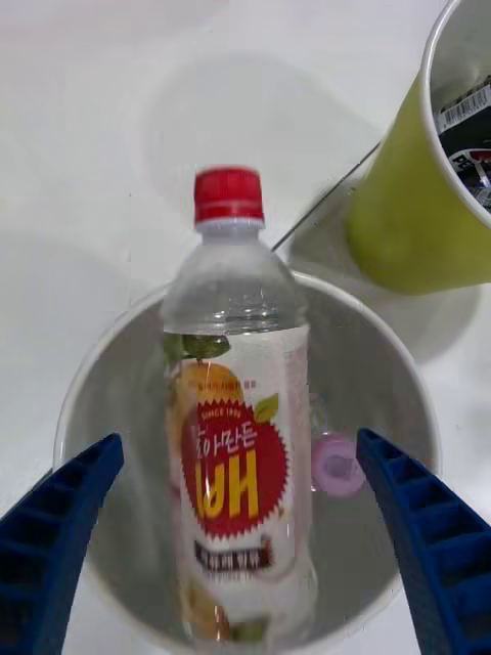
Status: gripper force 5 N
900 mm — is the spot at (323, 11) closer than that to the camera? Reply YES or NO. YES
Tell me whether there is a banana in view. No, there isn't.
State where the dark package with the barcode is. It is in the yellow-green container.
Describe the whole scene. A plastic bottle with a red cap and a fruit label is in the foreground, between two blue gripper fingers and above a round, open container. A yellow-green container with a dark package inside is at the upper right. Both containers rest on a white surface.
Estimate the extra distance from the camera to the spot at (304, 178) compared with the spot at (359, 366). My estimate is 202 mm.
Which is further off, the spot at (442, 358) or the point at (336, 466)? The more distant is the spot at (442, 358).
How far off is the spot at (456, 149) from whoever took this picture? 311 mm or so.
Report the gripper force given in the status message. 5 N
